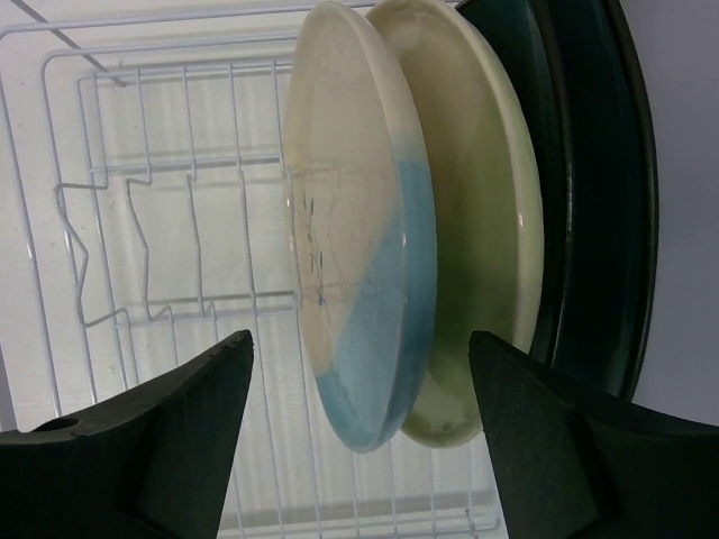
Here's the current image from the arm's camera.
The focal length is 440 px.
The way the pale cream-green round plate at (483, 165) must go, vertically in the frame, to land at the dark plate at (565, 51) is up.
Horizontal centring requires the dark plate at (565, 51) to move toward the left.
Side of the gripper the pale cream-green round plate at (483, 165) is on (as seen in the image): right
